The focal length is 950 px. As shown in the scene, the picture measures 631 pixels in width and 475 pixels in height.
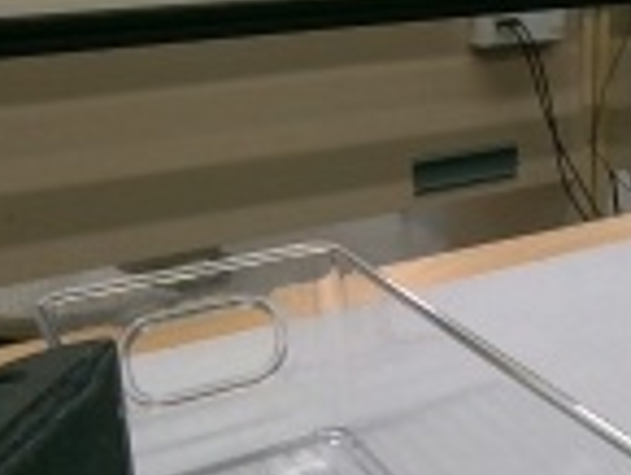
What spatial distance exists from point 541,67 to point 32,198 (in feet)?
2.91

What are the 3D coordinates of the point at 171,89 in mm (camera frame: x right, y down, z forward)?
(-207, -219, 1495)

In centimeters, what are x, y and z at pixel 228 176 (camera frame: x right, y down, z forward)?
(-13.2, -9.5, 156.7)

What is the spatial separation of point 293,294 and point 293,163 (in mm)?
1277

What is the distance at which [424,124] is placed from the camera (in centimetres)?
165.5

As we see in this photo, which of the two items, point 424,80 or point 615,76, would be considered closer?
point 424,80

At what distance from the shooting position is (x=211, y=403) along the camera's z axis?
357 mm

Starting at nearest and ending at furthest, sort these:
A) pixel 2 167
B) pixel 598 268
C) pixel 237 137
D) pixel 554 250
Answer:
pixel 598 268 → pixel 554 250 → pixel 2 167 → pixel 237 137

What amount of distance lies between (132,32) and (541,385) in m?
0.97

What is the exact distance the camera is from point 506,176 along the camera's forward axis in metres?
1.75

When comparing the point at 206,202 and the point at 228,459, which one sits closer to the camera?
the point at 228,459

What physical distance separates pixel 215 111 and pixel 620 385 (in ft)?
4.00

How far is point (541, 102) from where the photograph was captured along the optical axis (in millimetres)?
1726

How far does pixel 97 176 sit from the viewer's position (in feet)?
4.92

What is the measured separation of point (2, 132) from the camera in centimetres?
143.1

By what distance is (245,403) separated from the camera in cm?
34.8

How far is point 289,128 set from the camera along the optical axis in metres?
1.58

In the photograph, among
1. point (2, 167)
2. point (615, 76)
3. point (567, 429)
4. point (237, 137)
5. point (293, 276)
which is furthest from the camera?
point (615, 76)

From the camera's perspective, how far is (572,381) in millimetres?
372

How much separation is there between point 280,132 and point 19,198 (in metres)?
0.40

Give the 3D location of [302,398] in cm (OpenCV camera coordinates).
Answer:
(-0.4, 5.9, 34.6)

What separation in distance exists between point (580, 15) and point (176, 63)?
736mm
